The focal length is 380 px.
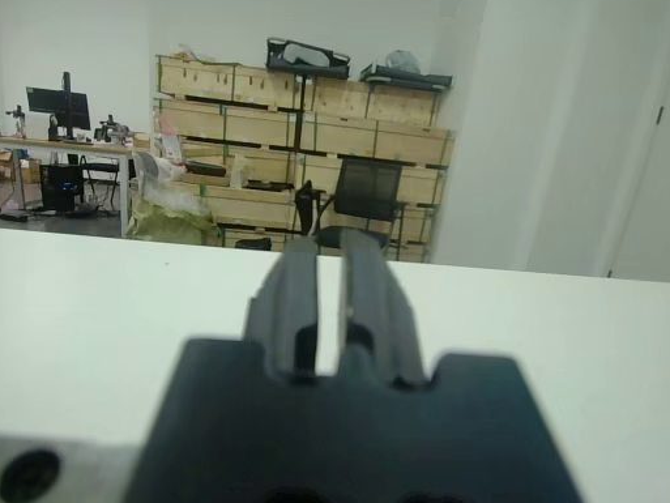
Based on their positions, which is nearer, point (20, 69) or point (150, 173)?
point (150, 173)

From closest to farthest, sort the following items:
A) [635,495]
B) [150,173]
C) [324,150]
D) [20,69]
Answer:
1. [635,495]
2. [150,173]
3. [324,150]
4. [20,69]

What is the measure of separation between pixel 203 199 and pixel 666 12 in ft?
10.285

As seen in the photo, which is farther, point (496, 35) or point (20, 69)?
point (20, 69)

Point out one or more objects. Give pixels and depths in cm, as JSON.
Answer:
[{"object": "office chair", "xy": [363, 195], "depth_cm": 258.0}]

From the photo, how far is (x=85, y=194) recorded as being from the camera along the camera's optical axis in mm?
3549

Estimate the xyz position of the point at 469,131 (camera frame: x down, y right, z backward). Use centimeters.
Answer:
(-76.9, 86.3, -255.3)

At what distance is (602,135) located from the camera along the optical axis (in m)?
2.531

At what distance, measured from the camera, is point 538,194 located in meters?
2.604

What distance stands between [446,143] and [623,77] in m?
1.101

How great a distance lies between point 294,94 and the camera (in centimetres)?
268.9

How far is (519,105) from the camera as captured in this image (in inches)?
98.98

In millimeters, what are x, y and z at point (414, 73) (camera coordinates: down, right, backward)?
(-1205, 540, -2714)

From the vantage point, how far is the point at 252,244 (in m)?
2.495

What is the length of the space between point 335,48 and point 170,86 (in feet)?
4.170

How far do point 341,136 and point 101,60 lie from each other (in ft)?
7.449

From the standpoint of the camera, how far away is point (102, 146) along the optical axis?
2.948m

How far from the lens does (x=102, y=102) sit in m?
3.369
